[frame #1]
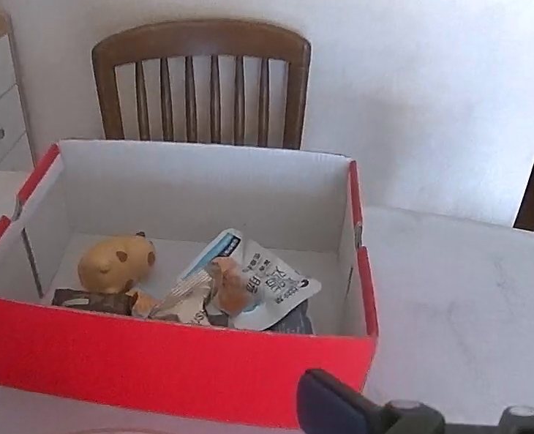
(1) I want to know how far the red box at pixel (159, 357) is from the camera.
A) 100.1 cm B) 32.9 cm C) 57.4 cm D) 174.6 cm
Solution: B)
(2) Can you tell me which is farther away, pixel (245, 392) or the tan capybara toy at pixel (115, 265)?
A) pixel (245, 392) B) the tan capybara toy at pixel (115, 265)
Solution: B)
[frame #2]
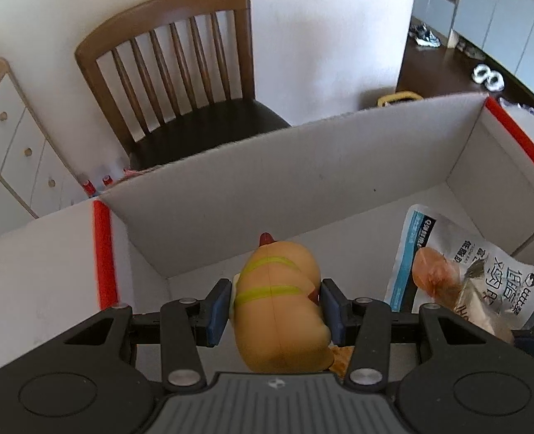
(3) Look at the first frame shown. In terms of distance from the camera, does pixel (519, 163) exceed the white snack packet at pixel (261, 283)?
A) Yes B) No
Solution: A)
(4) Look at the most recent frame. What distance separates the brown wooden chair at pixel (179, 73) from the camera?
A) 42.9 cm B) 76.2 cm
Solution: B)
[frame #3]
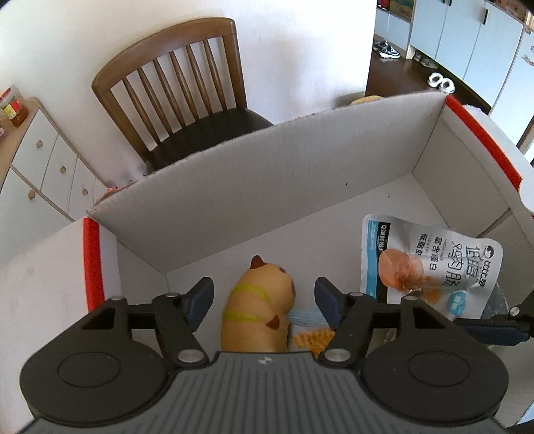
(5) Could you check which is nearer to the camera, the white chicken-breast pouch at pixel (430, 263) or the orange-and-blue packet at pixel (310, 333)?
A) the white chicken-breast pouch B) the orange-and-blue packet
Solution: A)
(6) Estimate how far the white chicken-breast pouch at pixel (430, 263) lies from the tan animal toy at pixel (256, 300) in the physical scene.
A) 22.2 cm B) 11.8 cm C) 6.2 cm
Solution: B)
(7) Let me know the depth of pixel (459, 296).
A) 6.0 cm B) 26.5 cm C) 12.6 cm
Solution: C)
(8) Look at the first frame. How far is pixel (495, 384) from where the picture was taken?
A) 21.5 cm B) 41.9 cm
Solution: B)
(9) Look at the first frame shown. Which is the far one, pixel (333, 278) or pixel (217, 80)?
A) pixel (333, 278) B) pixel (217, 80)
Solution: B)
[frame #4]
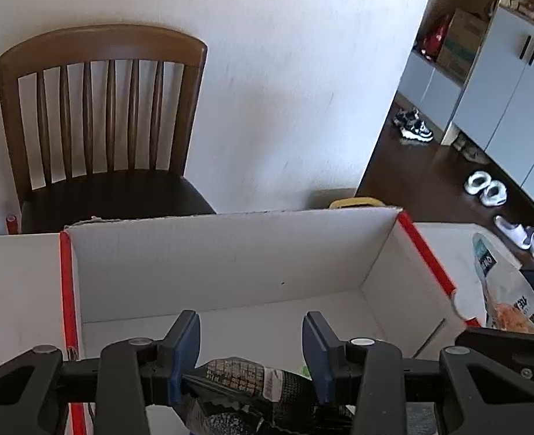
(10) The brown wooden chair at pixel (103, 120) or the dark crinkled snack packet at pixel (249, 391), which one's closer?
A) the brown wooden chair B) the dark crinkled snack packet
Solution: B)
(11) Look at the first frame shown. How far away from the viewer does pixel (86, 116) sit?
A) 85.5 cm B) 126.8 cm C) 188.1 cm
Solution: B)
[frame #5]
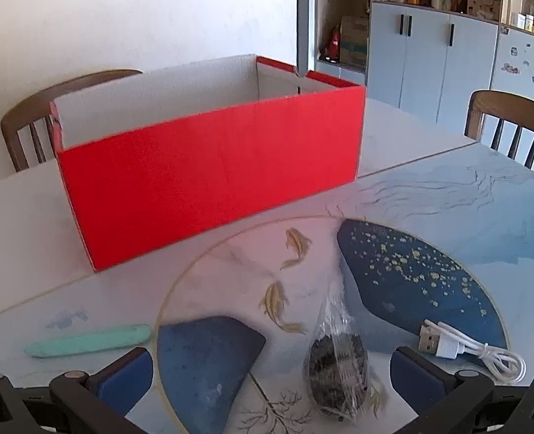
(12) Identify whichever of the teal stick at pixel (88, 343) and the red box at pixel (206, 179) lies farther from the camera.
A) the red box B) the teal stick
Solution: A)
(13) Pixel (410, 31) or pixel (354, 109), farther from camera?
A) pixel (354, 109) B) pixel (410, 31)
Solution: B)
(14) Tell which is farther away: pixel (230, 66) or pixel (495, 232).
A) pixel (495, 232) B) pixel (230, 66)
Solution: B)
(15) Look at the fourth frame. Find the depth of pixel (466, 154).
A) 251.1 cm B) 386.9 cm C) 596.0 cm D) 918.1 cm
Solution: A)
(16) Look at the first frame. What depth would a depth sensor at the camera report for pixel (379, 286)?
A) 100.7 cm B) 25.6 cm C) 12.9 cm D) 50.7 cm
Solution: D)
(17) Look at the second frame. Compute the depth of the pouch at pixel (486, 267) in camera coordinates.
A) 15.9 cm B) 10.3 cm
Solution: A)
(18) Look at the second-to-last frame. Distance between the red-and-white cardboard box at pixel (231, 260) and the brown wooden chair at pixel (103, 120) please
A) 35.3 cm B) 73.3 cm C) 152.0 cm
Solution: B)
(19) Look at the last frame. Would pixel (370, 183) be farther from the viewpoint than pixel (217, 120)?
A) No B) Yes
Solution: B)
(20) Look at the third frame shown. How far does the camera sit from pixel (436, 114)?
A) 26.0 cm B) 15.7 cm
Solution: B)
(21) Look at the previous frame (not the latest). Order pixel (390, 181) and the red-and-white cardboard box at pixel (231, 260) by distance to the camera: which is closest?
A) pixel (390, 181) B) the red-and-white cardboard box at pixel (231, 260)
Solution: B)
